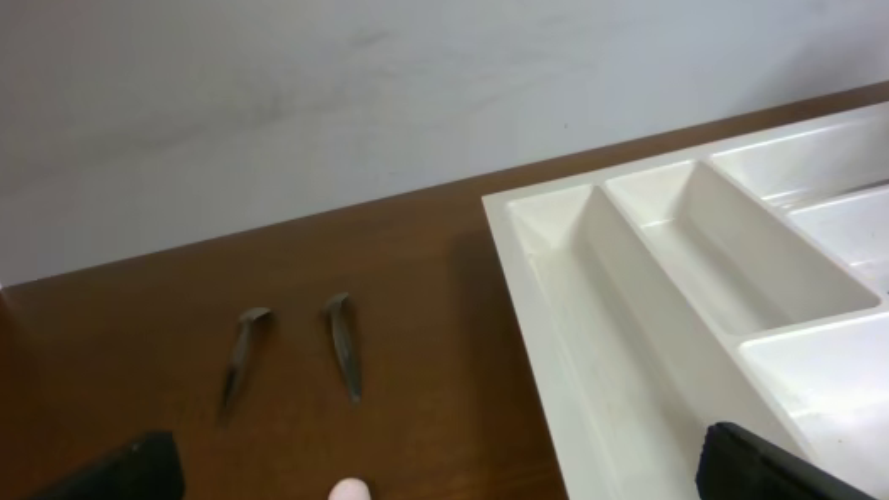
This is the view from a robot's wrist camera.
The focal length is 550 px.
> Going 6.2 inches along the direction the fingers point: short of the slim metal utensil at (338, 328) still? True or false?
True
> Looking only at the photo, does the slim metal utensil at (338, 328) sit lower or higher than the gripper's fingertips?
Higher
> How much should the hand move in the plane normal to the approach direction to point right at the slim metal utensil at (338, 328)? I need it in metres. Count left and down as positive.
0.081, 0.160
